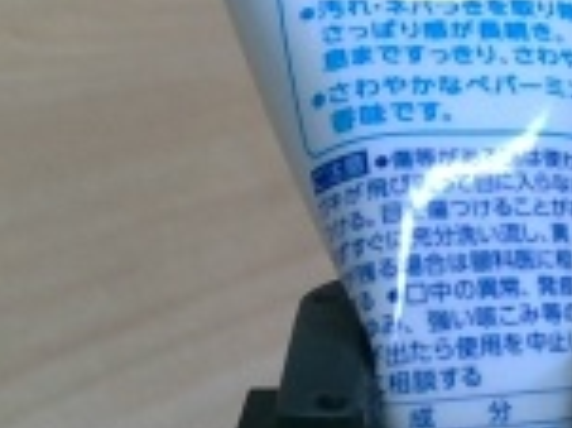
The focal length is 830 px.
Q: Please compute the straight-line distance between the tube @ 464,225 and the surface at 111,407.
A: Approximately 141 millimeters.
Q: Please compute the straight-line distance between the surface at 20,308 and the surface at 452,153.
A: Approximately 157 millimeters.
Q: Please compute the straight-line distance between the surface at 13,85 and the surface at 263,323.
A: Approximately 103 millimeters.
Q: Please compute the straight-line distance between the surface at 100,407 and the surface at 331,414.
A: Approximately 139 millimeters.
